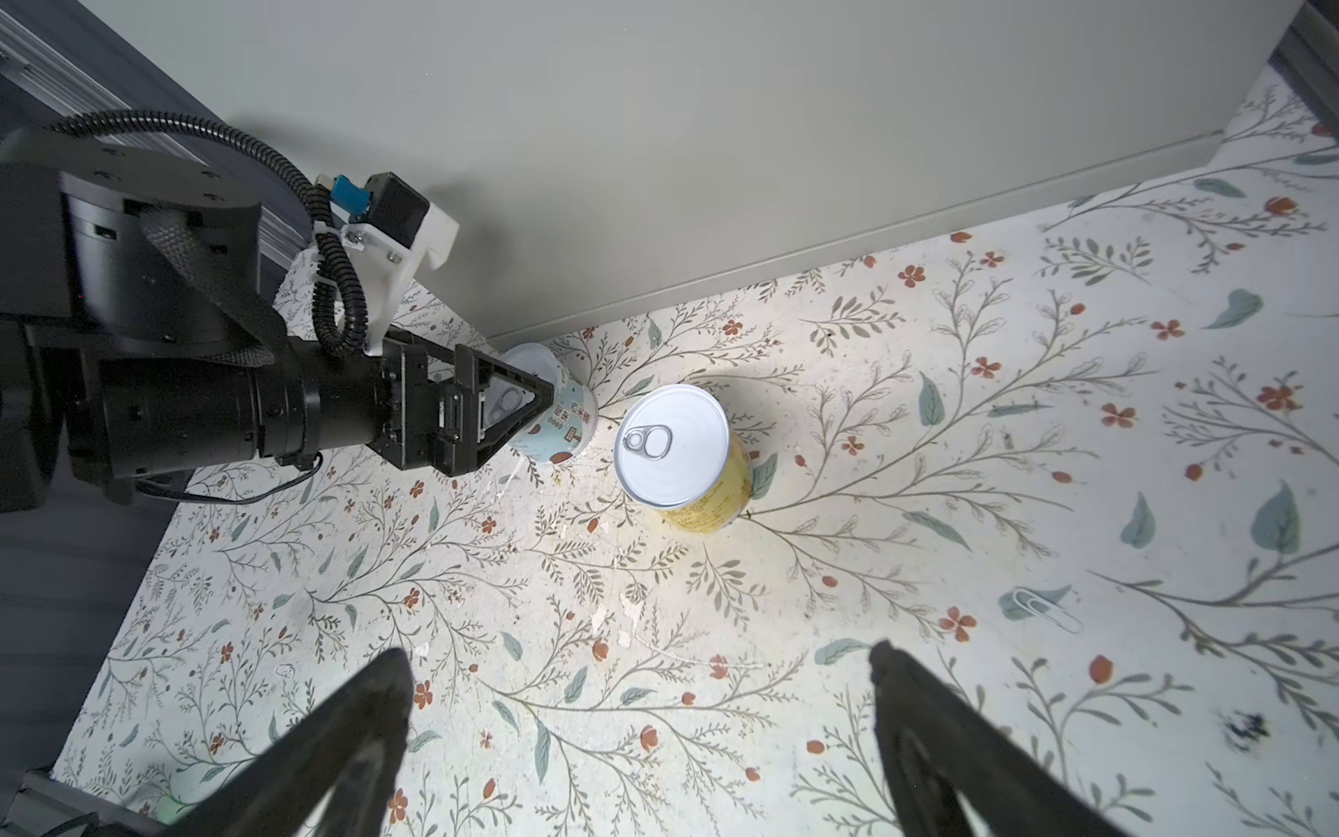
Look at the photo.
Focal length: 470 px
How far are the yellow can near <681, 460> and the paper clip near <1025, 597> from each other?
[A] 0.103 metres
[B] 0.058 metres
[C] 0.183 metres
C
Camera-to-yellow can near <681, 460> range?
[A] 0.145 metres
[B] 0.277 metres
[C] 0.531 metres
B
Tell me the distance from the viewpoint to the paper clip near <1025, 597>.
[A] 0.147 metres
[B] 0.232 metres
B
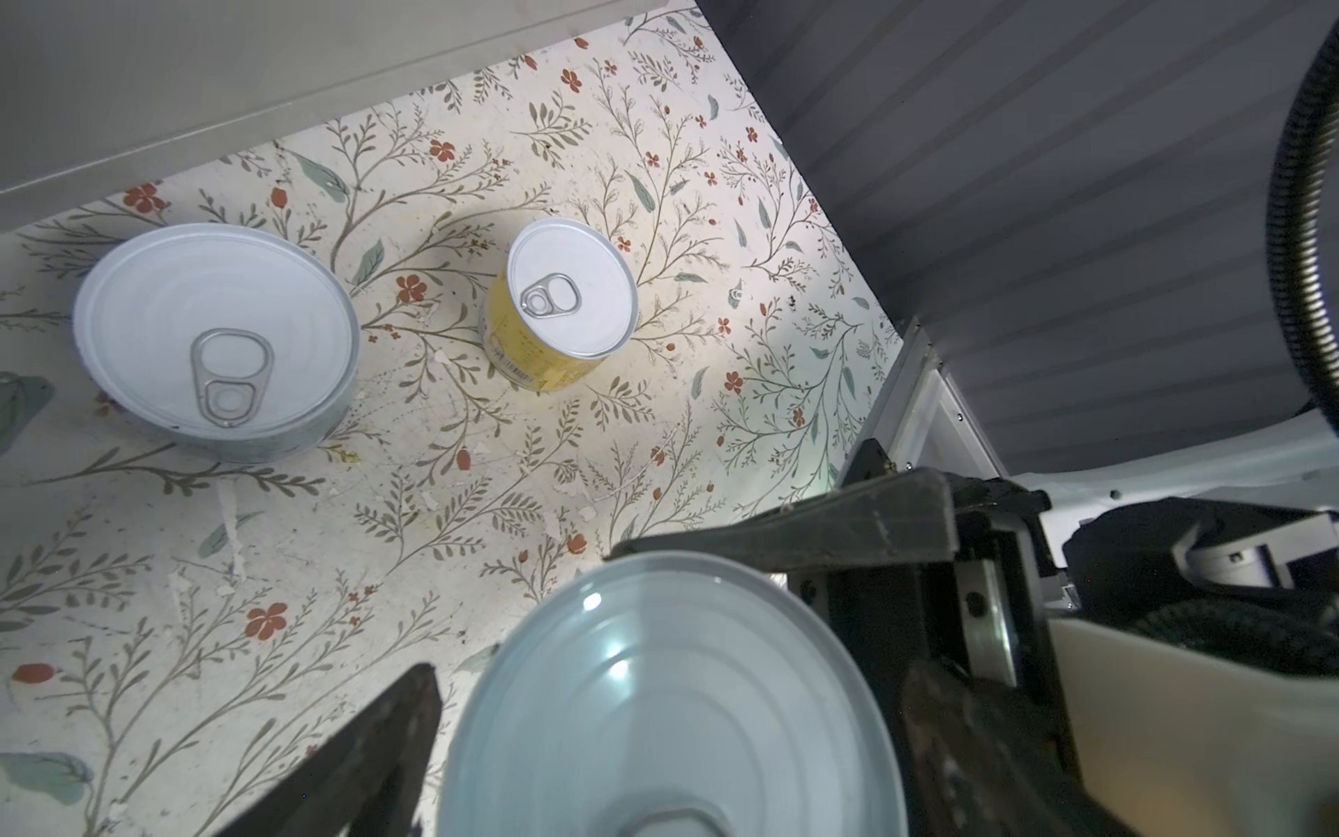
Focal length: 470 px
Camera-to-yellow can near <560, 303> range?
[A] 0.117 metres
[B] 0.246 metres
[C] 0.519 metres
B
